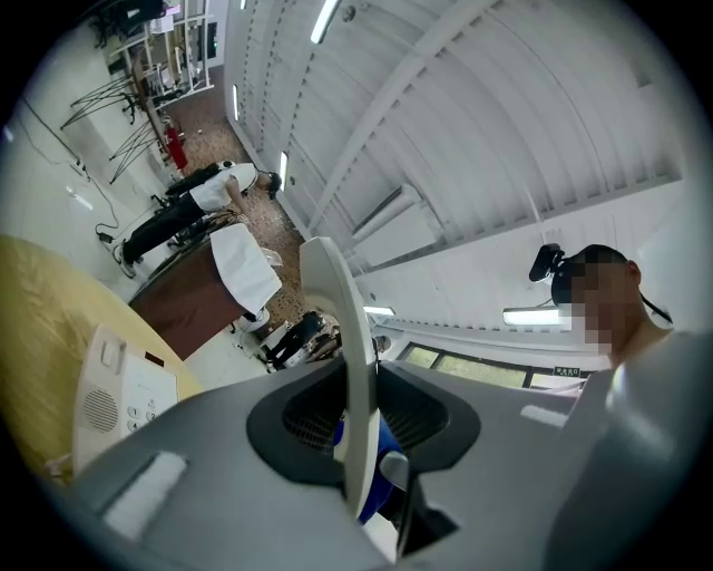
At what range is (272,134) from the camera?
3114mm

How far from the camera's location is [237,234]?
665 mm

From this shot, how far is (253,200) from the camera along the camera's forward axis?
12.343 ft

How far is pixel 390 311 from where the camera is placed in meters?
3.268

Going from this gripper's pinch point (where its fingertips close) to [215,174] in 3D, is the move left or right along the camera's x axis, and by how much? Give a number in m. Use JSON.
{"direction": "left", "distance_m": 1.196}

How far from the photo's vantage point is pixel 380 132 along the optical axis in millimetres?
1662

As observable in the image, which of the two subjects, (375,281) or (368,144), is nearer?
(368,144)

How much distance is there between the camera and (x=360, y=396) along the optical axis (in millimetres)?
95

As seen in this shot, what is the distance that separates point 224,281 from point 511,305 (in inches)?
111.17

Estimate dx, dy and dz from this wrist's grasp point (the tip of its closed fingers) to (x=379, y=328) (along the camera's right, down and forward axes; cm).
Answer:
(58.1, 129.2, 451.6)

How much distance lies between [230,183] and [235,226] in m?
0.836

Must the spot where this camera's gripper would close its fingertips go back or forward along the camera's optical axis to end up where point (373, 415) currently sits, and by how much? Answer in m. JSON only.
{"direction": "back", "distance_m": 0.019}

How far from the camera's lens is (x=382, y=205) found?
2.060 meters

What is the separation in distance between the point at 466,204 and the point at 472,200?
90 mm

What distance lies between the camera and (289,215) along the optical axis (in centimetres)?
424.6

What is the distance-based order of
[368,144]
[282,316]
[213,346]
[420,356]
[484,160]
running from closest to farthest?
[484,160] → [213,346] → [368,144] → [420,356] → [282,316]

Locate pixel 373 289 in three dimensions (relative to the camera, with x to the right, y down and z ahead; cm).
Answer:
(37.5, 21.0, 409.6)

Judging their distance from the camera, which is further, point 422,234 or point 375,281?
point 375,281

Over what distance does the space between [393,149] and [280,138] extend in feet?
10.288

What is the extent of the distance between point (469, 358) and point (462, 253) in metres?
1.900

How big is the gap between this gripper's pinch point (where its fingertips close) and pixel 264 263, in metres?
0.837

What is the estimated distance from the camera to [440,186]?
161.6cm

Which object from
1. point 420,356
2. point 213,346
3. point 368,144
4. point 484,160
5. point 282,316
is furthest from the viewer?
point 282,316

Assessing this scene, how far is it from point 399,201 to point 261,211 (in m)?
3.729

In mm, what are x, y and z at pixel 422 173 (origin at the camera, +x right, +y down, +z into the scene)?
(733, -1227, 1664)

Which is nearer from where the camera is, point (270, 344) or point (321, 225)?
point (270, 344)

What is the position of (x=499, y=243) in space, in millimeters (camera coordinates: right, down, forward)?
(1521, -401, 1483)
